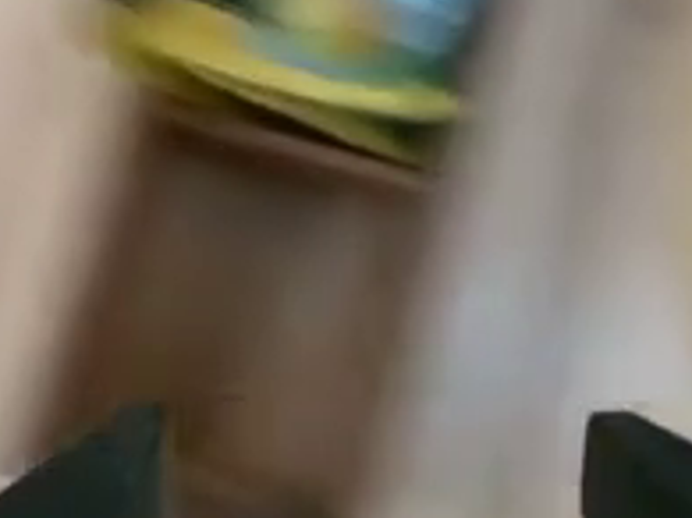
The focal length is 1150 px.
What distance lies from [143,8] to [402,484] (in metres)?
0.16

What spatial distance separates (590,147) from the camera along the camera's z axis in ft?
0.99

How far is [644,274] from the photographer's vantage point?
0.997 ft

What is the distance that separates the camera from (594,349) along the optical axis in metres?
0.30

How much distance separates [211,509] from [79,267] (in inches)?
2.82

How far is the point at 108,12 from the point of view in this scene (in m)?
0.23

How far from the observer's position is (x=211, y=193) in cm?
30.6

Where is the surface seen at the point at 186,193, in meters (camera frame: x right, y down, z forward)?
(-0.043, -0.017, 0.305)

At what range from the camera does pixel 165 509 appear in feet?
0.31

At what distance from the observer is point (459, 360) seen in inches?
11.89

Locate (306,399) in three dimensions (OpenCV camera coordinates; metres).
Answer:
(-0.011, 0.037, 0.307)

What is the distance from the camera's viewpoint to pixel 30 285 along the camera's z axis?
0.954 feet

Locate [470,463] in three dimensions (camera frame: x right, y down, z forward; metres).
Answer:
(0.032, 0.054, 0.306)

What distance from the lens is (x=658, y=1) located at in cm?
30.6
